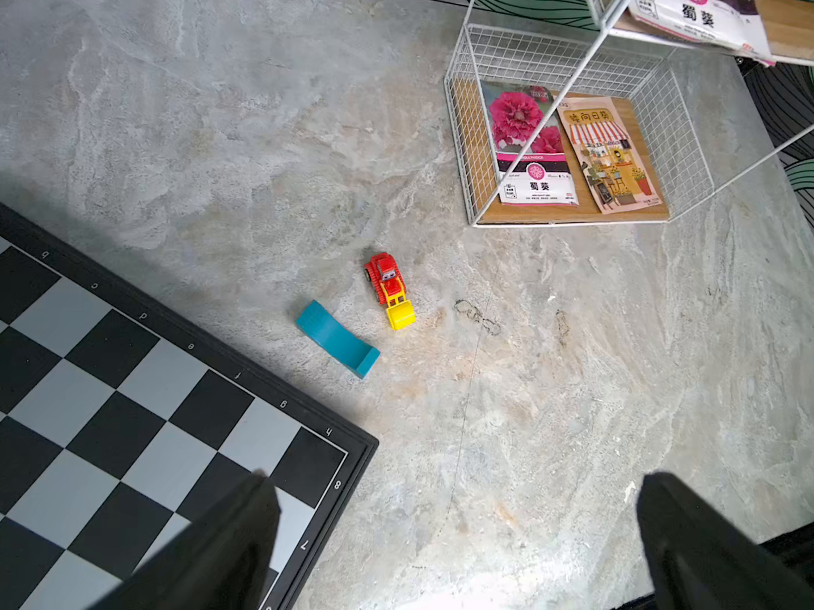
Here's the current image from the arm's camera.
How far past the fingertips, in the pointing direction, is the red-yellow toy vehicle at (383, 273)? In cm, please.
Around 26.5 cm forward.
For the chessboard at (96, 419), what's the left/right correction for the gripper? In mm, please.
247 mm left, approximately.
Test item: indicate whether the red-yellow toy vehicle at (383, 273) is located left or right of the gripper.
Going by the photo, left.
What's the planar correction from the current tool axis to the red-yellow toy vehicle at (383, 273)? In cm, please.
It's 7.1 cm left and 7.5 cm down.
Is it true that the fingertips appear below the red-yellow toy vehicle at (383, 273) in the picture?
Yes.
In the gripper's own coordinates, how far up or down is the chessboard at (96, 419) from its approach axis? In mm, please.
Shift 111 mm down.
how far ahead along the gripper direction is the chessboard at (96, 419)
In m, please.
Roughly 0.129 m ahead of the tips.
